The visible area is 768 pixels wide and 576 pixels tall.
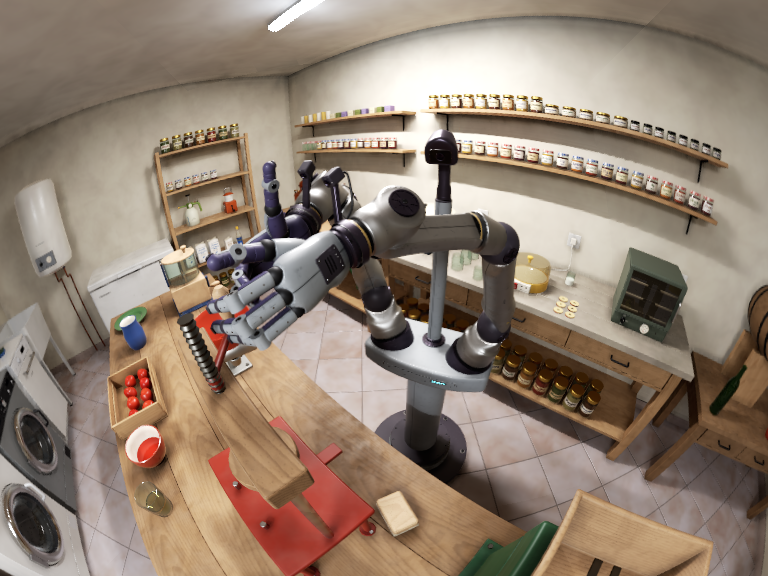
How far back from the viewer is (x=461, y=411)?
1.690 m

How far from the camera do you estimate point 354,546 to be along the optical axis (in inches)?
17.01

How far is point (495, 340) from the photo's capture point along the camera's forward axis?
33.25 inches

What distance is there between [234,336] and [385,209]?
24.0 centimetres

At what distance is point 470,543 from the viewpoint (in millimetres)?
422

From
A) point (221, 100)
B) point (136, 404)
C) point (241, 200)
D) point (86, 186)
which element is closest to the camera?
point (136, 404)

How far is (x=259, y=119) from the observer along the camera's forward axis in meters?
2.718

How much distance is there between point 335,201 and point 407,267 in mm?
1470

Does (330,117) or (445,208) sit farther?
(330,117)

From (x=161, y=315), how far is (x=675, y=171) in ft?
9.150

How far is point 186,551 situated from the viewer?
0.349 metres

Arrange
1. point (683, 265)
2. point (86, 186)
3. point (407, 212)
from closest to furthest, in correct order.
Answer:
point (407, 212) < point (683, 265) < point (86, 186)

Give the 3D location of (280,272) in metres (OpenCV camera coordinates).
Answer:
(-0.103, -0.015, 0.276)

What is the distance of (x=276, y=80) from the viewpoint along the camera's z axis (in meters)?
2.636

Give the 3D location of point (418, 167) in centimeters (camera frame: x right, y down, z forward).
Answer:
(26.7, -93.4, 211.7)

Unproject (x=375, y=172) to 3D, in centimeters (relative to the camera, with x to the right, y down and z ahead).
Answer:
(-7.5, -102.2, 244.1)

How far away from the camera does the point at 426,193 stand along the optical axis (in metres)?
2.169

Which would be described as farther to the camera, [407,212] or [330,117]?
[330,117]

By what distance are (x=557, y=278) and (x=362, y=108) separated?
81.68 inches

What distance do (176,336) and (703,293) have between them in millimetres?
2767

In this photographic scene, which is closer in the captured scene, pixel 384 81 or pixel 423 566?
pixel 423 566

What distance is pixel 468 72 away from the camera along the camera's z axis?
149.9 centimetres

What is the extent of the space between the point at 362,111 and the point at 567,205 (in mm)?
1727
